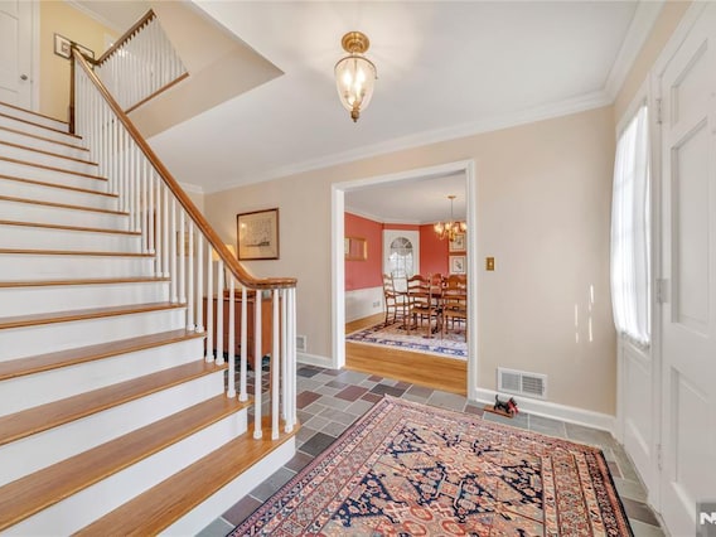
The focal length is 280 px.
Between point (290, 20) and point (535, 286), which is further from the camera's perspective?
point (535, 286)

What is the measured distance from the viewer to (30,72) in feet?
11.3

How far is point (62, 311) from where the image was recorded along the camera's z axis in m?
1.79

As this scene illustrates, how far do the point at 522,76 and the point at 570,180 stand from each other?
859 mm

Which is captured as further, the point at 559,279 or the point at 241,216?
the point at 241,216

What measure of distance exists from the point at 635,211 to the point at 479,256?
1.14 metres

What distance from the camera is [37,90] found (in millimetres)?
3523

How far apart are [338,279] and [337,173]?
1255 millimetres

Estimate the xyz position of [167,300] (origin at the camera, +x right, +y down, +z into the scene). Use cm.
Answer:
(-147, 25, 227)

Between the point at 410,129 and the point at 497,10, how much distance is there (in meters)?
1.29

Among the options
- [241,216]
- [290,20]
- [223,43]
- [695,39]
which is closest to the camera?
[695,39]

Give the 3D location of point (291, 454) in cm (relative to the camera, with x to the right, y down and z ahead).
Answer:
(-41, 118, 179)

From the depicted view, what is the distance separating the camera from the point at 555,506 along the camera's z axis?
52.6 inches

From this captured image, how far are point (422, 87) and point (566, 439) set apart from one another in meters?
2.71

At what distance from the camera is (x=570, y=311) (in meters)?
2.09

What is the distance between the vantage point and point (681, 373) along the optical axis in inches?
42.1

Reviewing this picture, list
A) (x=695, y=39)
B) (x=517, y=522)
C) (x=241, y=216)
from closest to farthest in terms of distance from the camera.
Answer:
(x=695, y=39)
(x=517, y=522)
(x=241, y=216)

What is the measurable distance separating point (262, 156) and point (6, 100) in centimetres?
278

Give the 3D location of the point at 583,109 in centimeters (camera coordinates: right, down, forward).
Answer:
(173, -122, 203)

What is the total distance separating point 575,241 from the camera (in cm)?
207

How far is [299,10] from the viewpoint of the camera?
147 cm

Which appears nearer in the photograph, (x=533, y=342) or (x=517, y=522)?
(x=517, y=522)

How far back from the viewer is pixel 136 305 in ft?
6.83
